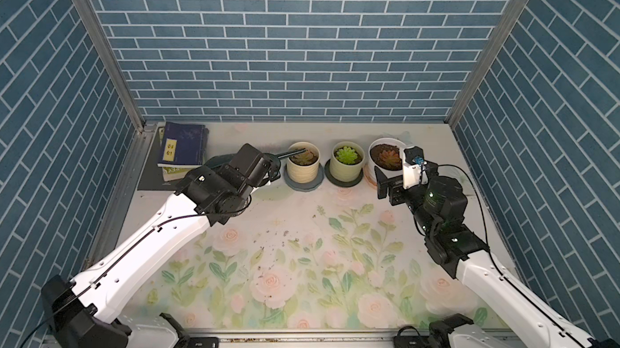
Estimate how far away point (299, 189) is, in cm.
103.6
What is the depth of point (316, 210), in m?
1.000
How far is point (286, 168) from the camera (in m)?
1.053
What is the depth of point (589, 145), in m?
0.708
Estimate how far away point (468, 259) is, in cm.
55.8
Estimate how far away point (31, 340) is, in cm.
73.4
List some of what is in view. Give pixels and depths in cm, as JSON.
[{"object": "dark blue book", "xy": [176, 135], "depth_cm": 108.7}]
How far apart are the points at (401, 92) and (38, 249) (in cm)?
115.4
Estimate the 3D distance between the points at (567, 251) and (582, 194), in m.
0.146
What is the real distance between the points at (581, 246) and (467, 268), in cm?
40.2
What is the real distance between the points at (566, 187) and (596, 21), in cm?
37.0
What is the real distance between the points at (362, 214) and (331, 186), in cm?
13.0
